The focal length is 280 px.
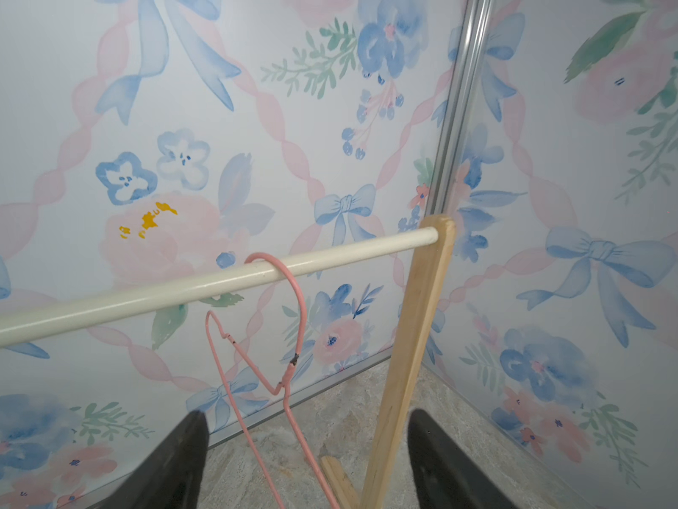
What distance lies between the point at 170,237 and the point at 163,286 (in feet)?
0.94

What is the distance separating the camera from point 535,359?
58.6 centimetres

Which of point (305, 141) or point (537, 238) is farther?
point (537, 238)

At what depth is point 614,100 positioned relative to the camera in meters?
0.44

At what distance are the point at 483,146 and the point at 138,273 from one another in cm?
63.8

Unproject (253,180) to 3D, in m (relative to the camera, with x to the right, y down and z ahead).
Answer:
(-0.133, -0.105, 0.423)

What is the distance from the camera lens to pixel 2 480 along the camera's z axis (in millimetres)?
341

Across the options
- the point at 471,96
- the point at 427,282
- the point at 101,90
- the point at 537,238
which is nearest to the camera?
the point at 427,282

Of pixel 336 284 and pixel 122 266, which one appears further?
pixel 336 284

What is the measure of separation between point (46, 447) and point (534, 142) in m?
0.89

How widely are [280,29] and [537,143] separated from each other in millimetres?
446

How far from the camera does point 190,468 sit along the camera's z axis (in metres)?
0.07

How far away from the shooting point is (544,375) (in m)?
0.58

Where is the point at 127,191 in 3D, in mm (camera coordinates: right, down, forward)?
(-266, -74, 330)

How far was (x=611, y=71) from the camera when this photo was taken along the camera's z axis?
17.29 inches

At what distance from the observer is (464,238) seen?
65.7 cm

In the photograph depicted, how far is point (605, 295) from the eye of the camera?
488 millimetres

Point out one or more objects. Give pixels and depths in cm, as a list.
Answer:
- post [413,339]: 25.6 cm
